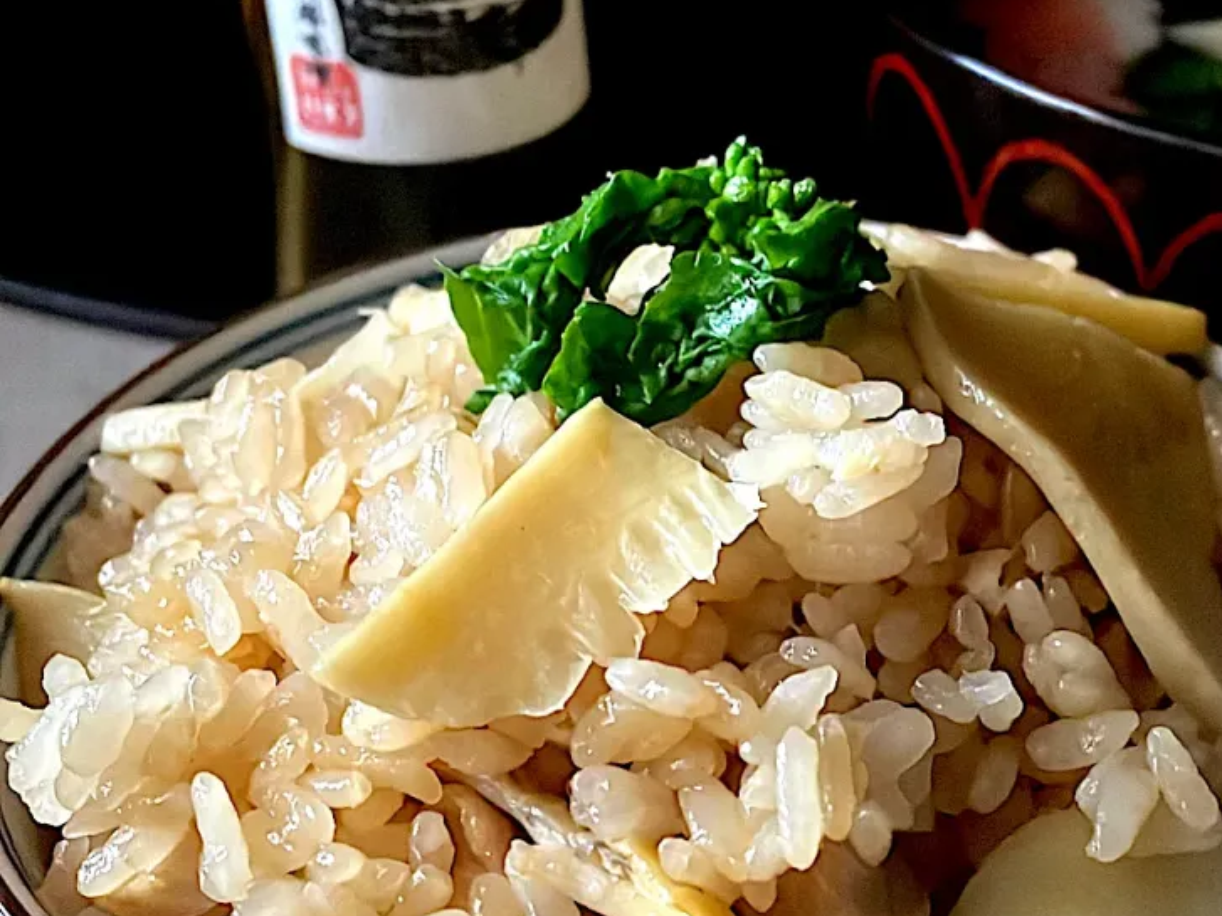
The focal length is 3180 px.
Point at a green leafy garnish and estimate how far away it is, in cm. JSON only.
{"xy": [696, 305], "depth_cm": 25.9}
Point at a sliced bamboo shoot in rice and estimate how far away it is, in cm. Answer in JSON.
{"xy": [1105, 473], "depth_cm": 25.9}
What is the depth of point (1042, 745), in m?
0.250
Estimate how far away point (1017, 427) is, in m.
0.256
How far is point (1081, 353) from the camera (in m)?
0.267
